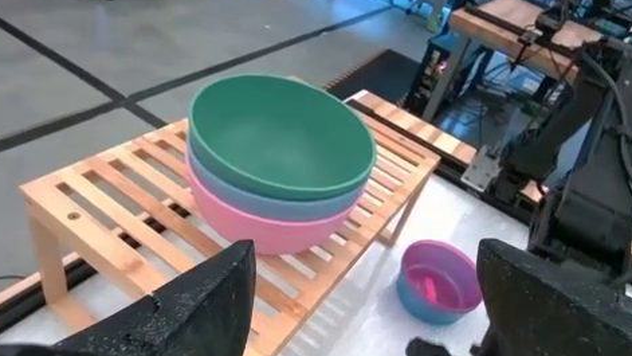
At what distance from the camera does the spot at pixel (73, 30) appear?
[A] 590 centimeters
[B] 283 centimeters
B
At what distance from the camera does the spot at pixel (130, 183) appear?
[A] 63 centimeters
[B] 159 centimeters
[C] 100 centimeters
[D] 40 centimeters
D
At what distance from the camera does the spot at pixel (540, 238) appear?
[A] 164 centimeters
[B] 37 centimeters
[C] 78 centimeters
[D] 345 centimeters
B
At what distance from the camera does the spot at pixel (318, 26) appear?
[A] 400 centimeters
[B] 205 centimeters
A
